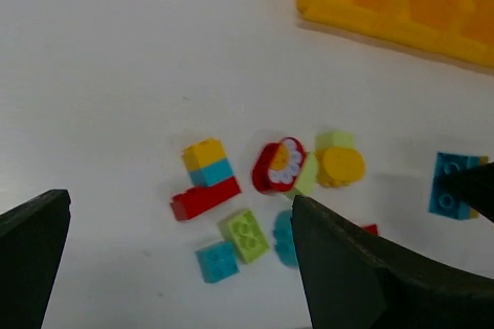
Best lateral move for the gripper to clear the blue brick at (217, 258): left.
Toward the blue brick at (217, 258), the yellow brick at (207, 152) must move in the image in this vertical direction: down.
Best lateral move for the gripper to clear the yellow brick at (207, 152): left.
